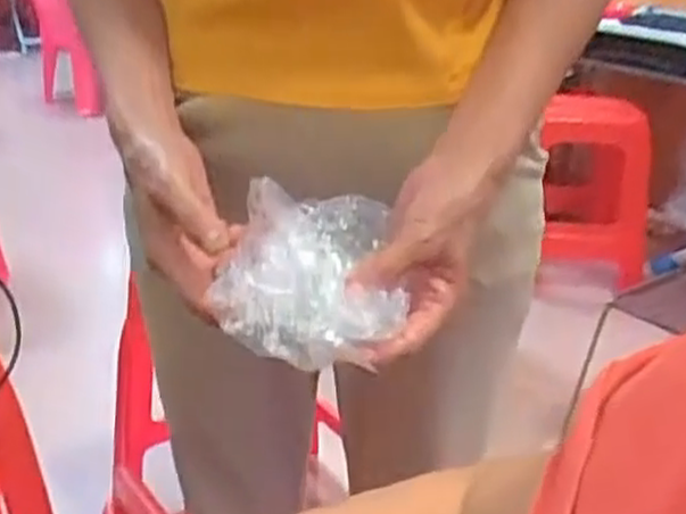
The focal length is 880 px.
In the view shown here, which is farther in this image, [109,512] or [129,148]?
[109,512]

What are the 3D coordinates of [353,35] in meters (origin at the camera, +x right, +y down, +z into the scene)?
(0.006, -0.127, 0.508)

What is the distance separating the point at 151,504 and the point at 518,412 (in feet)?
2.713

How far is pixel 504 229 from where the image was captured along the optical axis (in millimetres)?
615

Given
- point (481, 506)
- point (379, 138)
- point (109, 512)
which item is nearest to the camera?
point (481, 506)

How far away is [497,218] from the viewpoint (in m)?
0.606

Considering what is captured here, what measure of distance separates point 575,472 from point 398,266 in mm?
244

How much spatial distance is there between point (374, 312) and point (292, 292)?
0.047m

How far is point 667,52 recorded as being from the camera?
2.192 metres

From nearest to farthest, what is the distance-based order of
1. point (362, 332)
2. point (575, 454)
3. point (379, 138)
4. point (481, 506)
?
point (575, 454), point (481, 506), point (362, 332), point (379, 138)

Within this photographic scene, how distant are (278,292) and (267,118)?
0.448ft

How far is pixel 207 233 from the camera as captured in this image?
48.7 cm

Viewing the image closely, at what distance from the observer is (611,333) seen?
1.537 m

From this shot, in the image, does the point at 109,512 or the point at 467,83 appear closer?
the point at 467,83

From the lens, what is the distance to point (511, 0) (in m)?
0.584

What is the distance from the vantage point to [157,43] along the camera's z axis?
56.0cm

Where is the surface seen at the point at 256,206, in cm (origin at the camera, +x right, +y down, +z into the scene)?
(-4.9, -2.9, 49.6)

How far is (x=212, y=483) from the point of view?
0.748m

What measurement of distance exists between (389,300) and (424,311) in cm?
3.4

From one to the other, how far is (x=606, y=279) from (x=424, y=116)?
1991mm

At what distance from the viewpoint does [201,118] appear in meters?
0.591

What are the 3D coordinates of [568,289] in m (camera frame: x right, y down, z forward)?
(0.585, 0.084, 2.299)
